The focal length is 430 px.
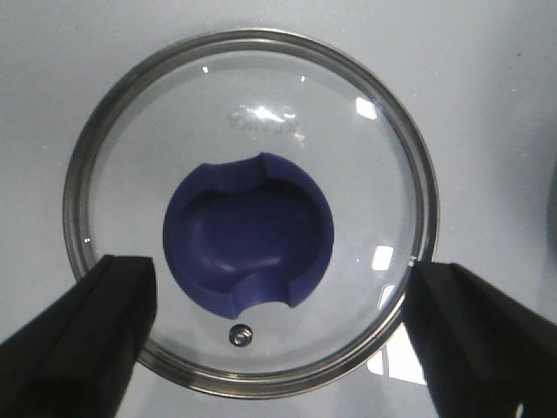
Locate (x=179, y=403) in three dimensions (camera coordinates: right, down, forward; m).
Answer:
(-0.049, 0.106, 0.214)

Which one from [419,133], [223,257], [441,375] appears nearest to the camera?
[441,375]

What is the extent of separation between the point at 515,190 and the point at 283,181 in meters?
0.13

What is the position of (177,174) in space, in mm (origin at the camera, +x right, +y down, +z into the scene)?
(-50, -7, 207)

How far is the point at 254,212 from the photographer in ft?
0.53

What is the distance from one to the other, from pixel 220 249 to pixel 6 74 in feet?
0.46

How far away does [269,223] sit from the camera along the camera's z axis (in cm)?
16.1

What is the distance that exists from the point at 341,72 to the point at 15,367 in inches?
6.85

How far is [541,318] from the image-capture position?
0.08 meters

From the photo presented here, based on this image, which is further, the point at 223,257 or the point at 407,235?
the point at 407,235

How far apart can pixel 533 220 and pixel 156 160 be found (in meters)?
0.19

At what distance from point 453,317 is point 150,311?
0.07 meters

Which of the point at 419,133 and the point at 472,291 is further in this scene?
the point at 419,133

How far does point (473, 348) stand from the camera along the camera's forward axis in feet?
0.25

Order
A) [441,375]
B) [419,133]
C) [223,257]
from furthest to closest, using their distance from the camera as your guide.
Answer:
[419,133], [223,257], [441,375]

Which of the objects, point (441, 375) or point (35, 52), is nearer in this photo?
point (441, 375)

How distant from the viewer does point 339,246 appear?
211 millimetres

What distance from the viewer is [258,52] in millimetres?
206

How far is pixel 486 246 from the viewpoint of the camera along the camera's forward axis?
21.1 cm

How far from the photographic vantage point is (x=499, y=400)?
0.232 feet

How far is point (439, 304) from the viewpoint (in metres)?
0.09

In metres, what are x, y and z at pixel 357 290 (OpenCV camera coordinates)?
(0.039, 0.050, 0.212)

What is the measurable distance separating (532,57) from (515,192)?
66 mm
